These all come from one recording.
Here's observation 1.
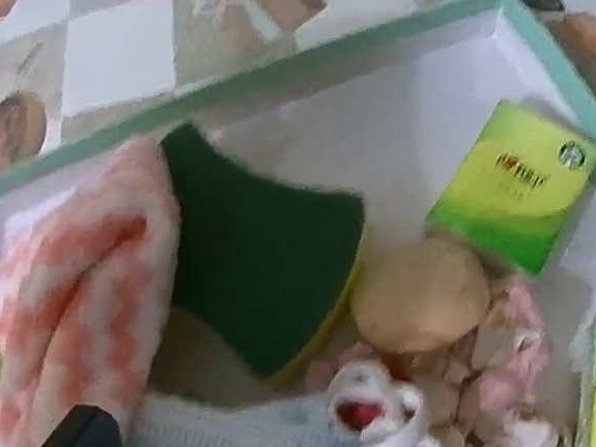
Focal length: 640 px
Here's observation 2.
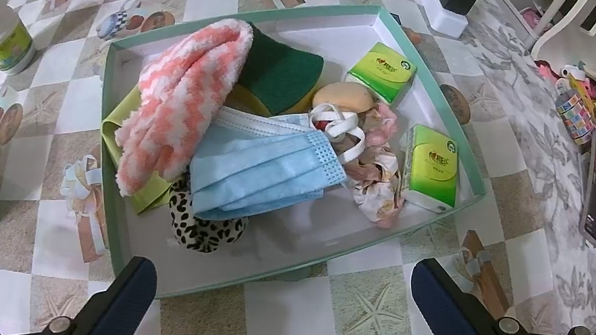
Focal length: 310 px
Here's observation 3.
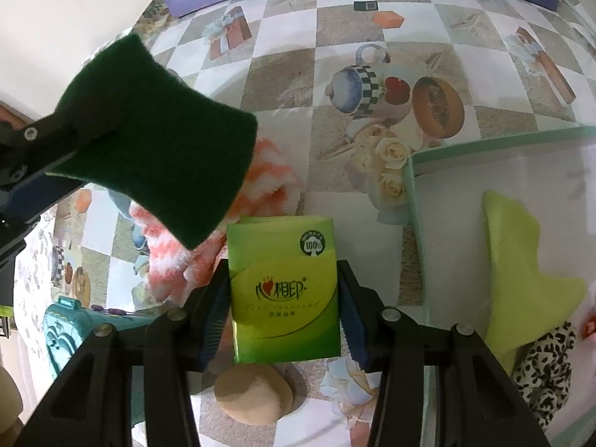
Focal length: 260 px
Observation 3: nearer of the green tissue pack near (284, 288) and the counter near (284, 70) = the green tissue pack
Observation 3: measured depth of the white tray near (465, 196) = 0.12 m
